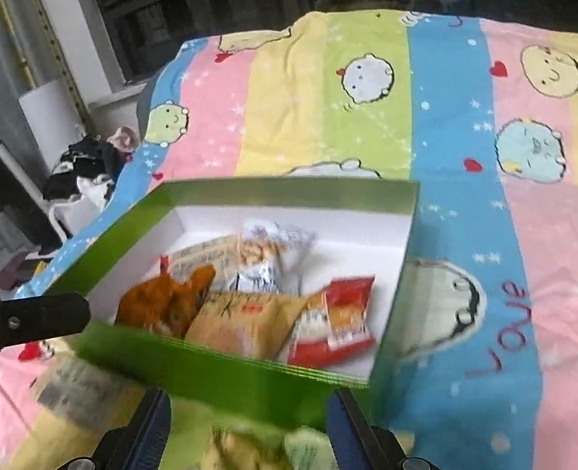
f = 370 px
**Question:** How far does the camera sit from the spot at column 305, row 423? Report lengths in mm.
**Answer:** 190 millimetres

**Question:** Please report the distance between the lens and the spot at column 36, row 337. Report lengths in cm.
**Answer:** 12.1 centimetres

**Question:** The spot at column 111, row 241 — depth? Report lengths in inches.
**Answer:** 13.2 inches

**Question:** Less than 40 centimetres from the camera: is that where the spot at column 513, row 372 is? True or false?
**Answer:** True

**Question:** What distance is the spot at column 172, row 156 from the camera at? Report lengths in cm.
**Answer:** 57.6 centimetres

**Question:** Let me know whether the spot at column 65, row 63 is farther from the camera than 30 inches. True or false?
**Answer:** True

